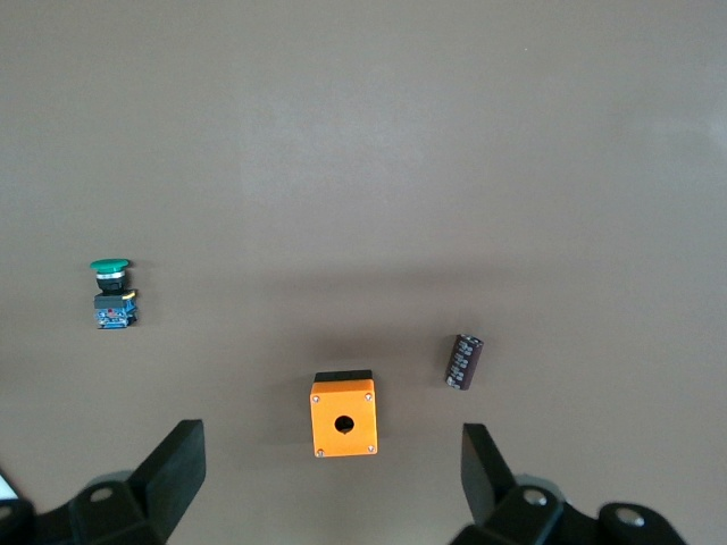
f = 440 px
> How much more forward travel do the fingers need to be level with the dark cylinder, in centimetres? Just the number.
35.1
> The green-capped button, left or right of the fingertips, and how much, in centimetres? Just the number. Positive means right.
-28.1
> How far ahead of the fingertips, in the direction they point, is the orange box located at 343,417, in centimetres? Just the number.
33.3
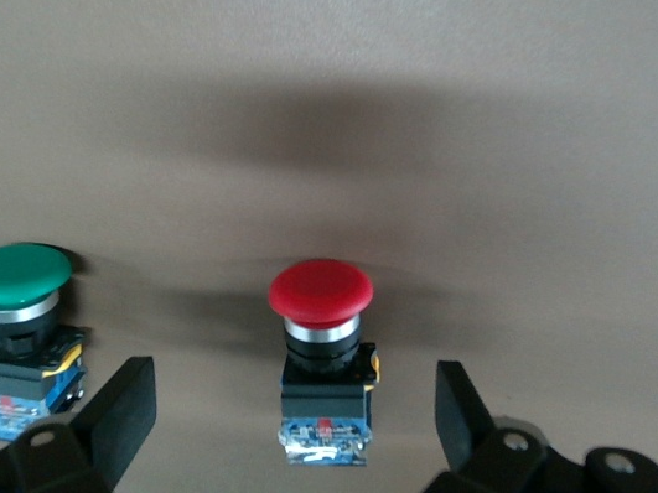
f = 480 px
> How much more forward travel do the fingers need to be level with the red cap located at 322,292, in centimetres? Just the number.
1.4
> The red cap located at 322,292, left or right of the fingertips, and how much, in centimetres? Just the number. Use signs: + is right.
0.8
